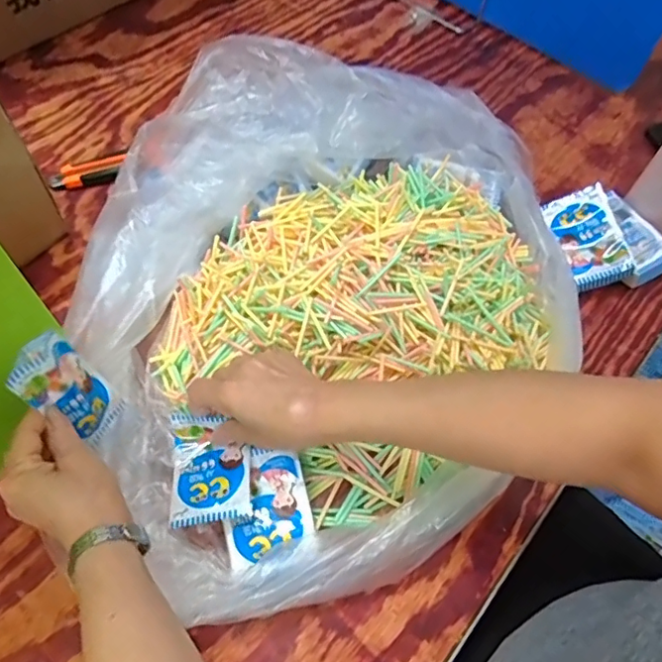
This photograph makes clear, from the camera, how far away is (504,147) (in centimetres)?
60.4

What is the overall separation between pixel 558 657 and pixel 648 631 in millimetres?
128

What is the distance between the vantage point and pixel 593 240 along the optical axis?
0.604m

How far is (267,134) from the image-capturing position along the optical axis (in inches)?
22.15

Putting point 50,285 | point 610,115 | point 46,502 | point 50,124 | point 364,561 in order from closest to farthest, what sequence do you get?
point 46,502 < point 364,561 < point 50,285 < point 50,124 < point 610,115

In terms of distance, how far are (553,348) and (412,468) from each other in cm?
17.2

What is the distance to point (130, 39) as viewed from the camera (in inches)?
32.08

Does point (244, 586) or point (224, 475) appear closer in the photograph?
point (244, 586)

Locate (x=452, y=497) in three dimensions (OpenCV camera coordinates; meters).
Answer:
(0.100, 0.137, 0.454)

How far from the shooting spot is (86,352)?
49.9 cm

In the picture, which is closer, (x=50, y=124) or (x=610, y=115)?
(x=50, y=124)

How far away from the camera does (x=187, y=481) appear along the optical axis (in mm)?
462

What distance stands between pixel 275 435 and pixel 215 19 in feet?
2.364

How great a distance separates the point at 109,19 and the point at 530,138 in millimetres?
644

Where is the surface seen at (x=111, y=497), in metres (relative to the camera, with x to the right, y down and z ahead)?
(-0.158, 0.121, 0.399)

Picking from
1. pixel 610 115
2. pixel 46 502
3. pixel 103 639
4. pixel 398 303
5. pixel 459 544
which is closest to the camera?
pixel 103 639

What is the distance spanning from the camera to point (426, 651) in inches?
17.14

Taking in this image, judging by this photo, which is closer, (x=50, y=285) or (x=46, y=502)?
(x=46, y=502)

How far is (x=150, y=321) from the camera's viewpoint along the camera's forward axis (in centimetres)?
51.7

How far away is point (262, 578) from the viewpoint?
0.415m

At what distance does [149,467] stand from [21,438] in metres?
0.109

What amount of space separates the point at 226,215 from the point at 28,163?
192 millimetres

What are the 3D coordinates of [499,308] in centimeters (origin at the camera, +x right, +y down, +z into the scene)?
(16.0, -2.1, 52.3)
